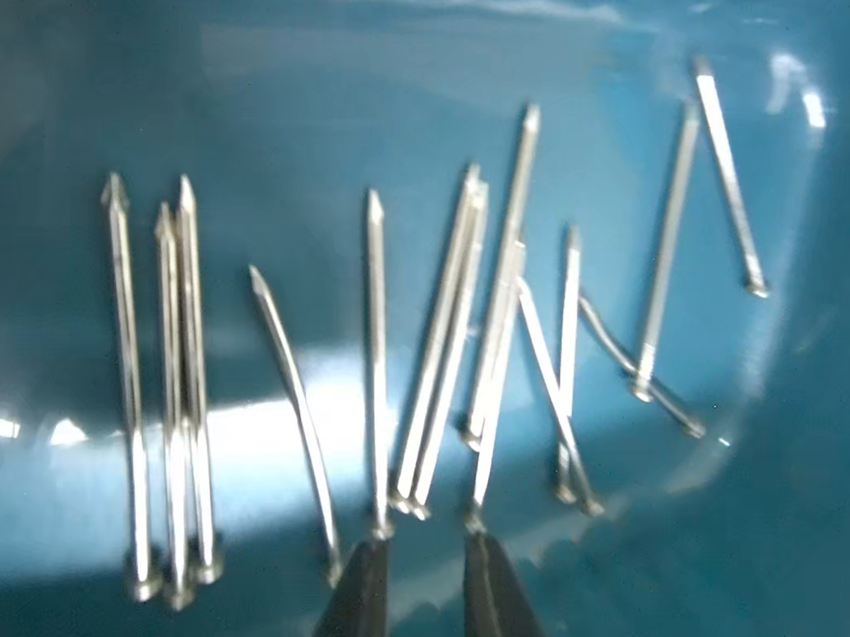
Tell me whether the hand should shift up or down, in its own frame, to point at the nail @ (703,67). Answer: Up
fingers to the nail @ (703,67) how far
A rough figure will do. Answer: Around 0.12 meters
